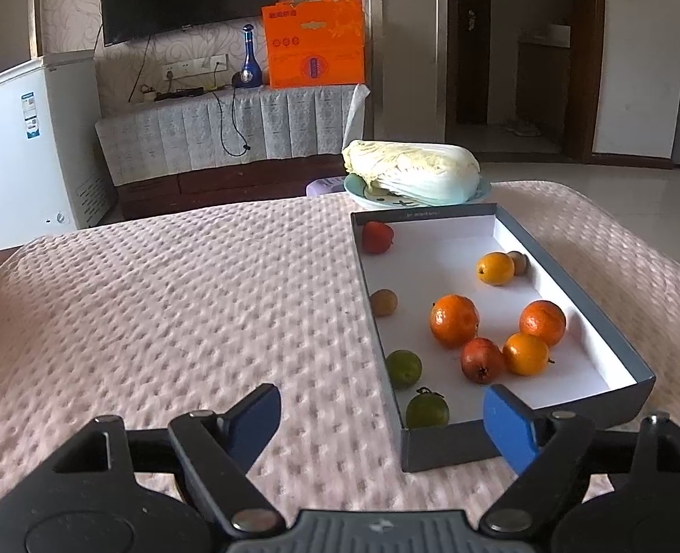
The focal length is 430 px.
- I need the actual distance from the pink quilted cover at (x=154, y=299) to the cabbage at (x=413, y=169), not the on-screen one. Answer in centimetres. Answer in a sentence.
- Measured point to point, the pink quilted cover at (x=154, y=299) and the cabbage at (x=413, y=169) are 35 centimetres apart.
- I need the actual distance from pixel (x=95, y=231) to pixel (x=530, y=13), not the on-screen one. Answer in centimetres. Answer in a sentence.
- Measured point to point, pixel (x=95, y=231) and pixel (x=530, y=13) are 364 centimetres apart.
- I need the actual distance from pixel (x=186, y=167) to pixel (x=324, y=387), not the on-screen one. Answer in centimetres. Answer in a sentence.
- Measured point to point, pixel (x=186, y=167) and pixel (x=324, y=387) are 174 centimetres apart.
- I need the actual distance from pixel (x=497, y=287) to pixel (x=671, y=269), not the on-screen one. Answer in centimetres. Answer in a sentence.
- Measured point to point, pixel (x=497, y=287) and pixel (x=671, y=269) are 24 centimetres apart.
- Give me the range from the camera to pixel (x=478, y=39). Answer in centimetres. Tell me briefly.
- Pixel (x=478, y=39) sits 300 centimetres from the camera.
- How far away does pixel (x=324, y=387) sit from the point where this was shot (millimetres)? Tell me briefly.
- Pixel (x=324, y=387) has a depth from the camera of 306 millimetres.
